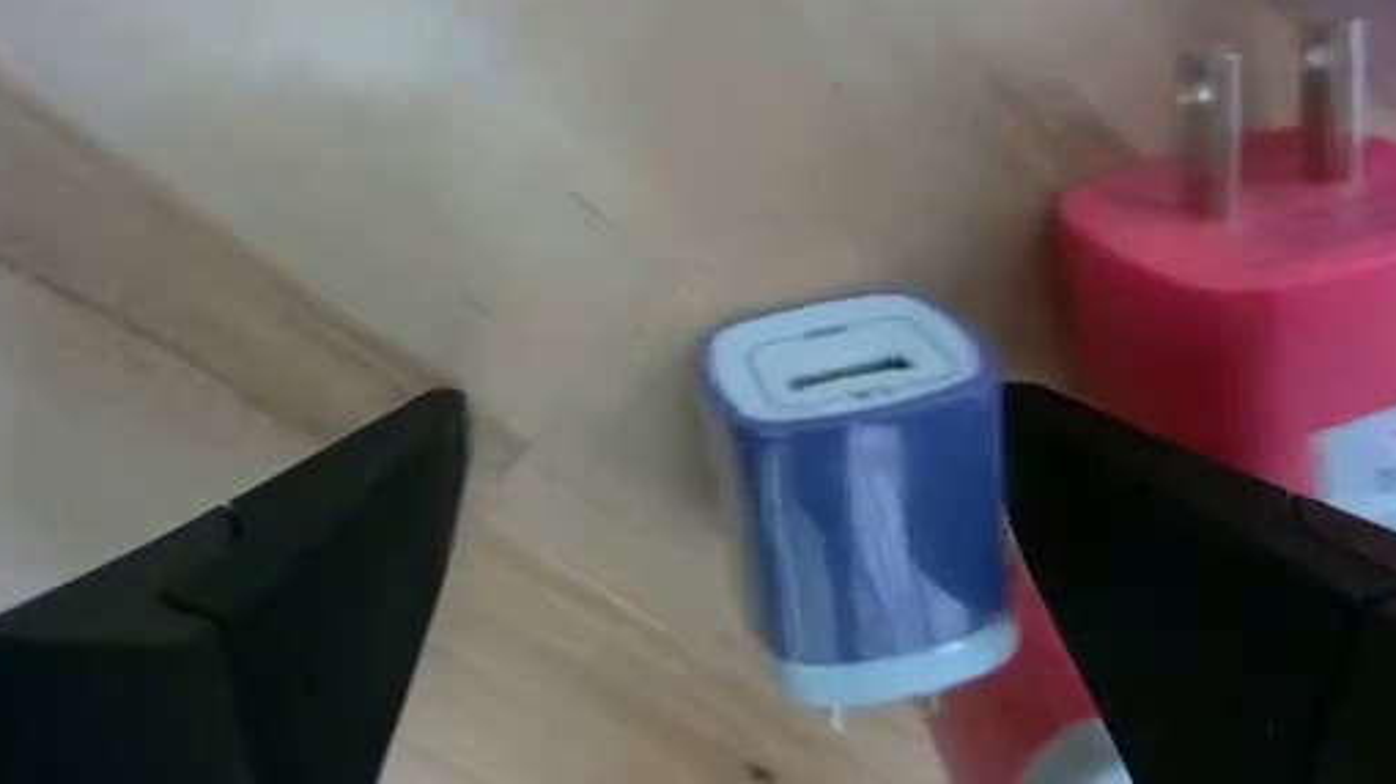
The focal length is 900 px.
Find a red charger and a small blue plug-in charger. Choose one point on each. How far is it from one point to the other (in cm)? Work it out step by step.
Red charger: pixel (1304, 261), depth ~ 8.0 cm
Small blue plug-in charger: pixel (851, 385), depth ~ 9.0 cm
Difference in the image plane ~ 4.1 cm
Depth difference = 9.0 - 8.0 = 1.0 cm
Distance = sqrt(difference in the image plane**2 + depth difference**2) = sqrt(4.1**2 + 1.0**2) = 4.2 cm
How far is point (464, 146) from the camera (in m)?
0.099
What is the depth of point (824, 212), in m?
0.106
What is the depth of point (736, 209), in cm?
10.5
